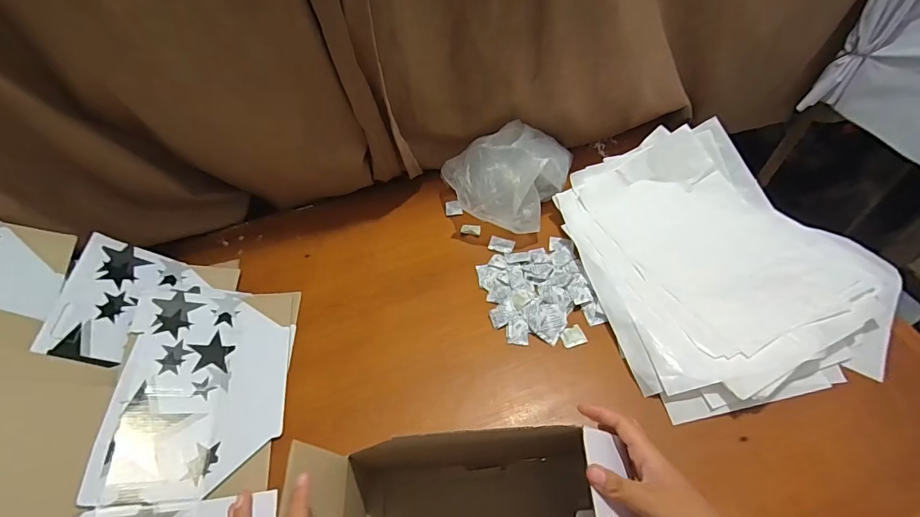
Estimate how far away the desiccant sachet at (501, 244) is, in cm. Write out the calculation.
Opposite edges: (489, 242), (513, 248)
True size ≈ 4.3 cm
Size in the image = sqrt((513 - 489)^2 + (248 - 242)^2) = 25 px
Focal length ≈ 440 px
Distance = focal length * true size / size in the image = 440 * 4.3 / 25 = 75.7 cm
